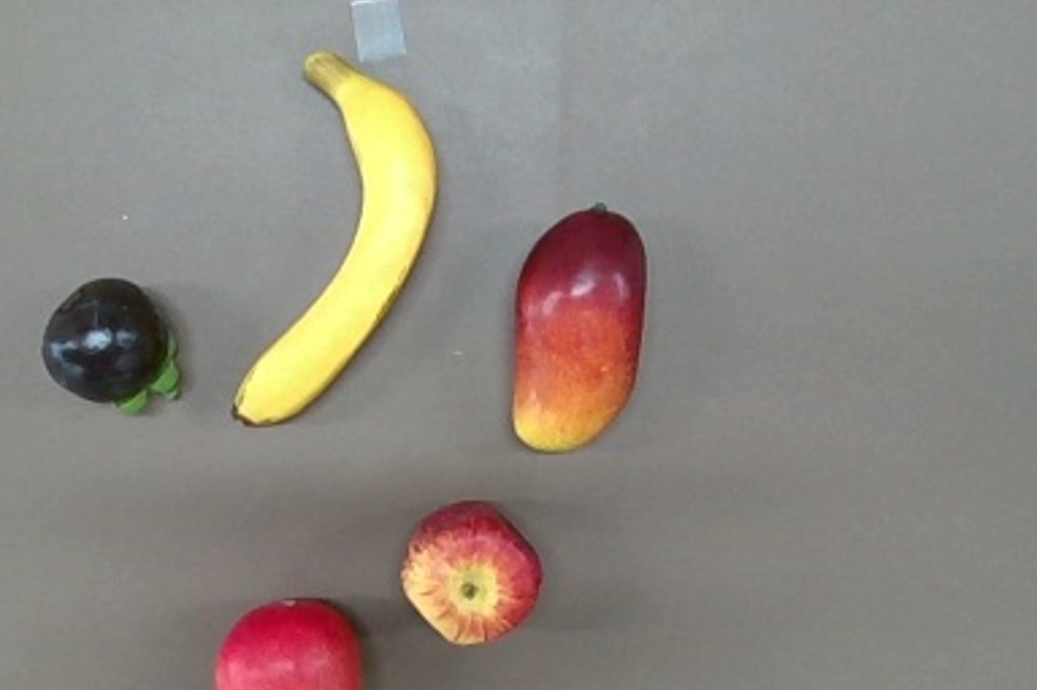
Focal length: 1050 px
straight-line distance the apple at (472, 569) to the banana at (304, 361) (centimetres): 13.2
width of the apple at (472, 569) (centimetres): 6.9
